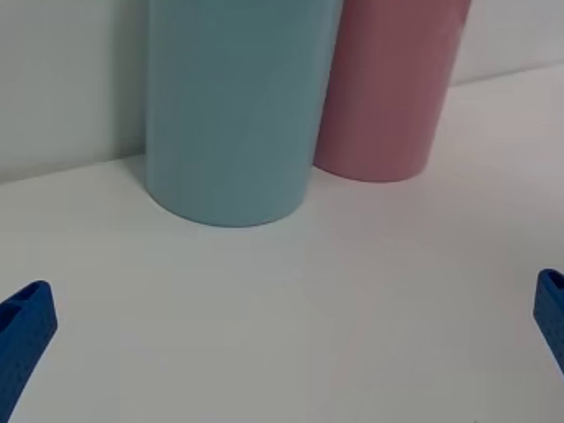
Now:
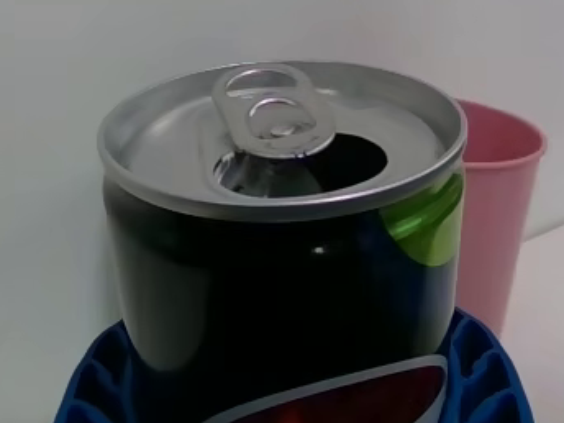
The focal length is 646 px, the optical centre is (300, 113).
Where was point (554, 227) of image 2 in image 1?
[494, 77]
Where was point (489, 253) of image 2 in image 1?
[432, 47]
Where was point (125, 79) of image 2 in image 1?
out of view
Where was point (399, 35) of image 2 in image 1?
out of view
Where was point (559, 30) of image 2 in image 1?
out of view
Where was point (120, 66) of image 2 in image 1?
out of view
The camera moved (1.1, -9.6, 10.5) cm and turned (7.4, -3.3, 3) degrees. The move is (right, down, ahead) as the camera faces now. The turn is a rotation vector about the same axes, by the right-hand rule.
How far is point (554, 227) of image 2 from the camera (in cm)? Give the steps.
In image 1: (494, 77)
Lens distortion: small
With the camera's turn undone = (494, 77) rotated by (-7.4, 3.3, -3) degrees = (535, 149)
Shift in y = 149 - 227 = -78 px
Pixels from centre = 149 - 113 = 36 px
Depth = (focal length * move down - pixels from centre * move ahead) / shift = (646 * (-9.6) - 36 * 10.5) / (-78) = (-6201.6 - 378) / (-78) = -6579.6 / (-78) = 84.4 cm
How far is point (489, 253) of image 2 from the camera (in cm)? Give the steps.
In image 1: (432, 47)
Lens distortion: small
With the camera's turn undone = (432, 47) rotated by (-7.4, 3.3, -3) degrees = (469, 122)
Shift in y = 122 - 253 = -131 px
Pixels from centre = 122 - 113 = 9 px
Depth = (focal length * move down - pixels from centre * move ahead) / shift = (646 * (-9.6) - 9 * 10.5) / (-131) = (-6201.6 - 94.5) / (-131) = -6296.1 / (-131) = 48.1 cm
